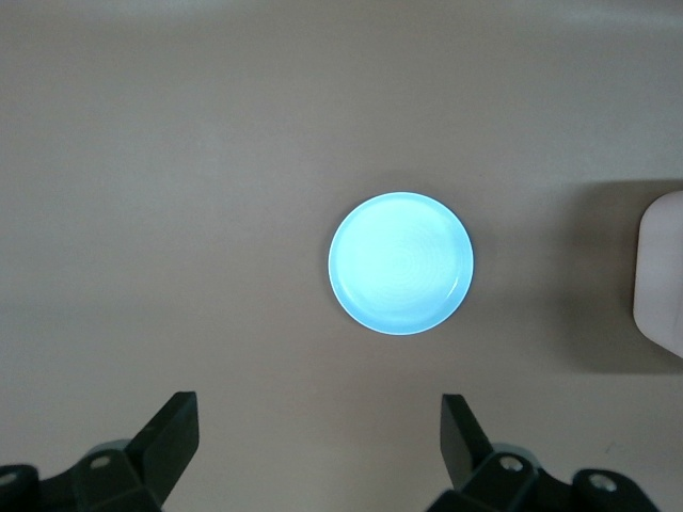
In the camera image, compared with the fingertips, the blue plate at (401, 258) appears higher.
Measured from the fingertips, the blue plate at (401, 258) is 39 cm away.
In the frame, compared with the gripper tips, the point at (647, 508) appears lower.
